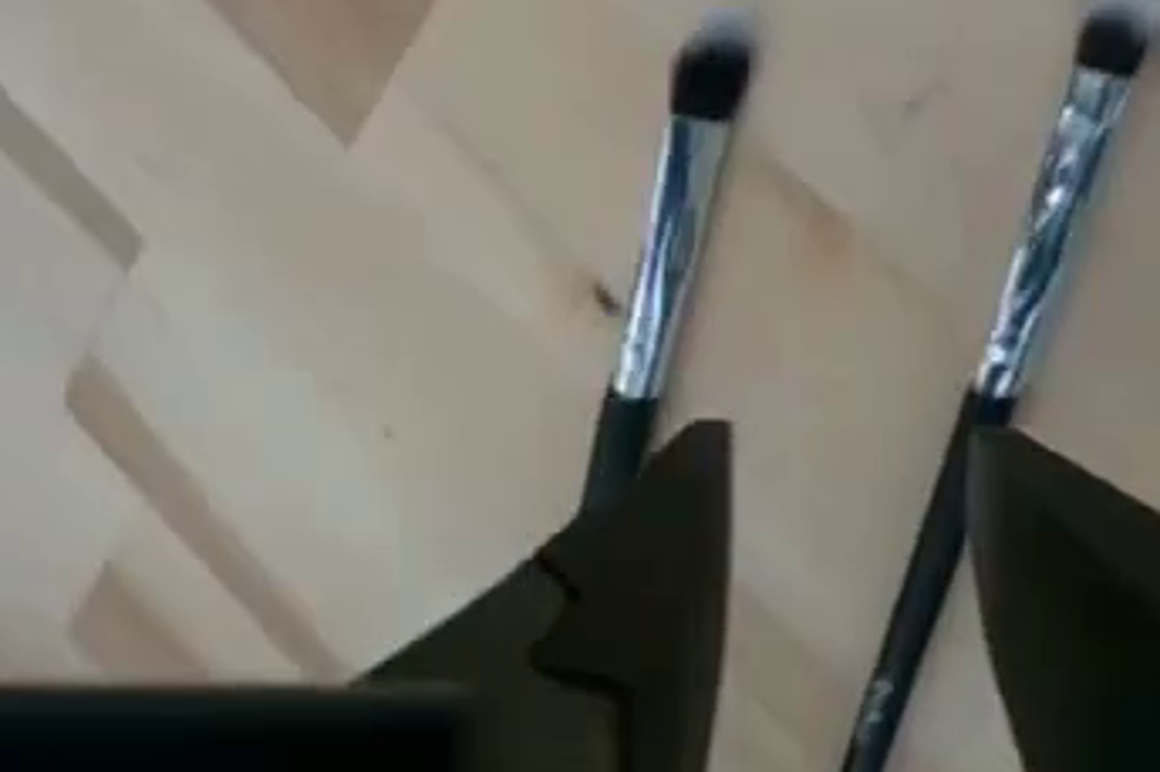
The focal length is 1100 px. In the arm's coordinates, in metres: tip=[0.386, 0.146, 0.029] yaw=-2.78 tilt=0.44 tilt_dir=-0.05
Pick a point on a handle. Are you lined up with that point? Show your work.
Handle: at (925, 584)
Going straight down, the gripper lands at: (943, 376)
Offset right in the image ≈ -0.001 m
Offset up in the image ≈ -0.030 m
Image right, in the arm's axes = (cos(yaw), sin(yaw)) = (cos(-2.78), sin(-2.78)) = (-0.935, -0.354)
Image up, in the arm's axes = (-sin(yaw), cos(yaw)) = (0.354, -0.935)
Move = offset right × image right + offset up × image up = -0.001 × (-0.935, -0.354) + (-0.030) × (0.354, -0.935) = (-0.010, 0.028) m
New position = tip + move = (0.386, 0.146) + (-0.010, 0.028) = (0.376, 0.174) m
Length of the move = √((-0.010)² + 0.028²) = 0.030 m
Lined up (within 0.02 m)? 0.030 ≥ 0.02, so no
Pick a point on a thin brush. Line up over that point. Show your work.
Thin brush: at (1121, 25)
Going straight down, the gripper lands at: (943, 376)
Offset right in the image ≈ 0.020 m
Offset up in the image ≈ 0.044 m
Image right, in the arm's axes = (cos(yaw), sin(yaw)) = (cos(-2.78), sin(-2.78)) = (-0.935, -0.354)
Image up, in the arm's axes = (-sin(yaw), cos(yaw)) = (0.354, -0.935)
Move = offset right × image right + offset up × image up = 0.020 × (-0.935, -0.354) + 0.044 × (0.354, -0.935) = (-0.003, -0.048) m
New position = tip + move = (0.386, 0.146) + (-0.003, -0.048) = (0.383, 0.098) m
Length of the move = √((-0.003)² + (-0.048)²) = 0.048 m
Already lined up (within 0.02 m)? 0.048 ≥ 0.02, so no
